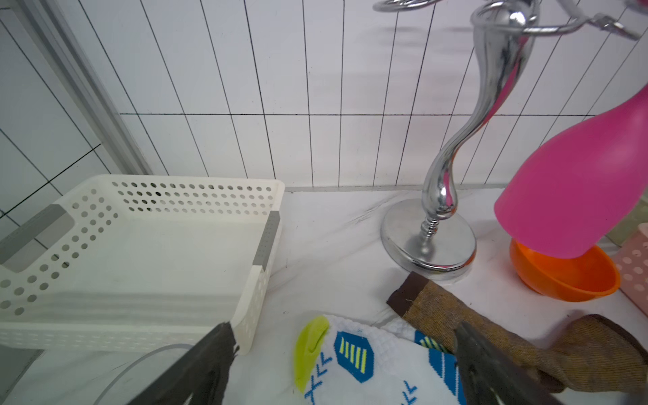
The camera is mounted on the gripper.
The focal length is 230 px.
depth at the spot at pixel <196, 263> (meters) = 0.33
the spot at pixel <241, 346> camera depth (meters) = 0.23
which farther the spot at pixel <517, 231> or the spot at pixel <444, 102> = spot at pixel <444, 102>
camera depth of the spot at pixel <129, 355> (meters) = 0.24
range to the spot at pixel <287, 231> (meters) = 0.37
